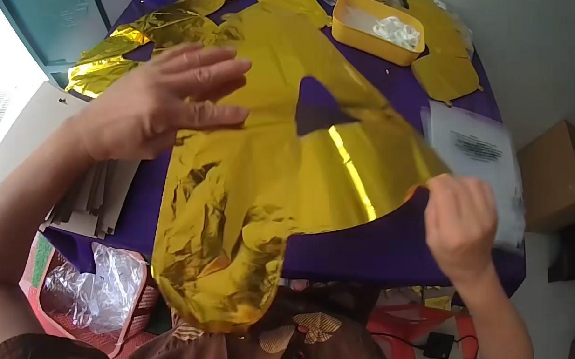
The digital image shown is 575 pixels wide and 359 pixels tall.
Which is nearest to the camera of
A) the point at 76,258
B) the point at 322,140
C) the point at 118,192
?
the point at 322,140

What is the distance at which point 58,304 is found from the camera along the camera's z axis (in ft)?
2.241

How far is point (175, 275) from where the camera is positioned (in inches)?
8.59

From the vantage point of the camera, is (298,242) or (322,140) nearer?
(322,140)

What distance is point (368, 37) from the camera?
19.06 inches

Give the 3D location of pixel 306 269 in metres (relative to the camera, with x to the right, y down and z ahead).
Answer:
(0.027, 0.123, 0.378)

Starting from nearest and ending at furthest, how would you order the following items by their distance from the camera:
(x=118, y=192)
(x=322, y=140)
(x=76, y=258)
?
(x=322, y=140) < (x=118, y=192) < (x=76, y=258)

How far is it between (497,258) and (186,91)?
0.502m

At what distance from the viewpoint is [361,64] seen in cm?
51.6

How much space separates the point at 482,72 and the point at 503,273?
0.494m

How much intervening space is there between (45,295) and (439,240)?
1130 millimetres

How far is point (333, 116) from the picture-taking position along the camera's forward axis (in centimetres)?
28.1

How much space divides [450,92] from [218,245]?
536 mm

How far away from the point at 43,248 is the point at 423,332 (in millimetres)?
1633

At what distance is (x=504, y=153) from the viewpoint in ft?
1.485

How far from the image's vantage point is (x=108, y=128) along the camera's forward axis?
7.63 inches

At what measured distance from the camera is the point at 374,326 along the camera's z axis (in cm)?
76.1

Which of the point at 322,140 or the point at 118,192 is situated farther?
the point at 118,192

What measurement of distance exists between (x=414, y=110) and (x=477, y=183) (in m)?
0.266

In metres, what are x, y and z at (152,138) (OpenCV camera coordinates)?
(-0.109, -0.034, 0.213)

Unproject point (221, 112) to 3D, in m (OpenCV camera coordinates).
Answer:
(-0.057, -0.058, 0.237)

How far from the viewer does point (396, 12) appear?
52.2 cm
